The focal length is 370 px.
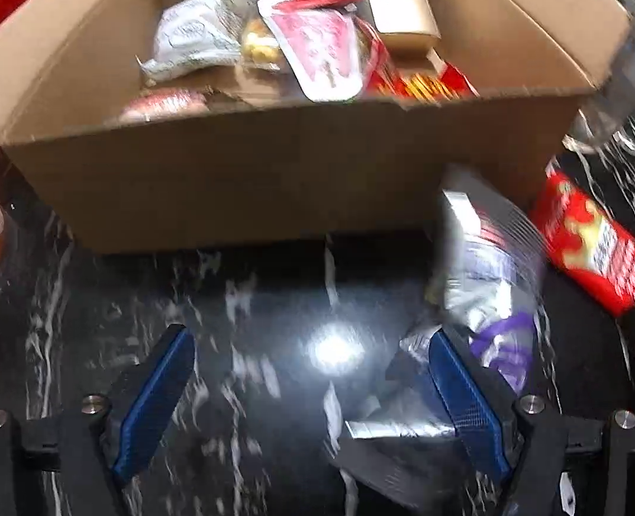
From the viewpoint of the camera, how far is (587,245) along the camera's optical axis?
155mm

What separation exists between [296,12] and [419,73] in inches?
3.74

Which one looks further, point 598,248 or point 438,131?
point 598,248

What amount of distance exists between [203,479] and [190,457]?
0.034 feet

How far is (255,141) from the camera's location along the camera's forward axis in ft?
0.339

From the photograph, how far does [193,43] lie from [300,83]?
0.338ft

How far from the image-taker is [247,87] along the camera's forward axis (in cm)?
22.0

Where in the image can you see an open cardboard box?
(286,169)

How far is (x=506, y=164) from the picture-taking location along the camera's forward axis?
130 millimetres

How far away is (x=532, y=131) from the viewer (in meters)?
0.113

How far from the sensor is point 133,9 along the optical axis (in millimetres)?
196

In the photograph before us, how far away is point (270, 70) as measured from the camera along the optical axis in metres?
0.224

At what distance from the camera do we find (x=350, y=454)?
0.125 meters

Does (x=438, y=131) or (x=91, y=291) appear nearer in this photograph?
(x=438, y=131)

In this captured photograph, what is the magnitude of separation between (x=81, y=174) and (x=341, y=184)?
97 millimetres

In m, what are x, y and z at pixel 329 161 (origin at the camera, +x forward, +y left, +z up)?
(0.115, -0.004, 0.031)

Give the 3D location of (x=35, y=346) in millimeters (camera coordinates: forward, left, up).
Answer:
(145, 147, -50)

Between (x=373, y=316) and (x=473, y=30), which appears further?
(x=473, y=30)
